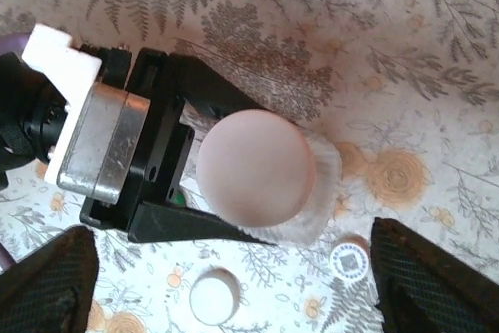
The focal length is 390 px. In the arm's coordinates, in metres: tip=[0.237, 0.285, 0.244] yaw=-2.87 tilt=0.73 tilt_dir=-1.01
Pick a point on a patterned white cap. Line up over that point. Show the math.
Patterned white cap: at (351, 262)
Where the gripper would land: (260, 229)
Gap right in the picture ≈ 0.028 m
Gap up in the picture ≈ -0.005 m
Picture right, in the arm's axes = (cos(yaw), sin(yaw)) = (cos(-2.87), sin(-2.87)) = (-0.963, -0.268)
Picture up, in the arm's axes = (-sin(yaw), cos(yaw)) = (0.268, -0.963)
Move = gap right × picture right + gap up × picture up = 0.028 × (-0.963, -0.268) + (-0.005) × (0.268, -0.963) = (-0.028, -0.003) m
Target = tip + move = (0.237, 0.285) + (-0.028, -0.003) = (0.209, 0.282) m
Distance to move = √((-0.028)² + (-0.003)²) = 0.028 m
Already lined up (within 0.02 m)? 0.028 ≥ 0.02, so no
